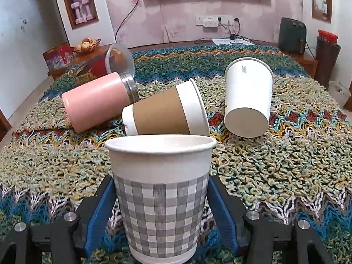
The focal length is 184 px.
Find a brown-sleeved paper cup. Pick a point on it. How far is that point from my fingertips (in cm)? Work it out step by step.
Where the fingertips would meet: at (163, 182), depth ~ 12.9 cm
Brown-sleeved paper cup: at (165, 112), depth ~ 17.7 cm
Forward = object depth - fingertip depth = 17.7 - 12.9 = 4.8 cm
Right of the fingertips ~ 0.2 cm
Down from the fingertips ~ -5.5 cm
Total distance = sqrt(forward**2 + right**2 + down**2) = sqrt(4.8**2 + 0.2**2 + (-5.5)**2) = 7.3 cm
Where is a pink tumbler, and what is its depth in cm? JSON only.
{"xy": [97, 106], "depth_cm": 23.3}
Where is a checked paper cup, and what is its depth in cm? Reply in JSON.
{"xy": [164, 201], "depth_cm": 8.8}
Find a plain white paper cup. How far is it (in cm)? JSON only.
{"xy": [247, 97], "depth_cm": 17.8}
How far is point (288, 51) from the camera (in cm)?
115.2
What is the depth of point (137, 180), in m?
0.088
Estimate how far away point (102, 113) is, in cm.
24.1
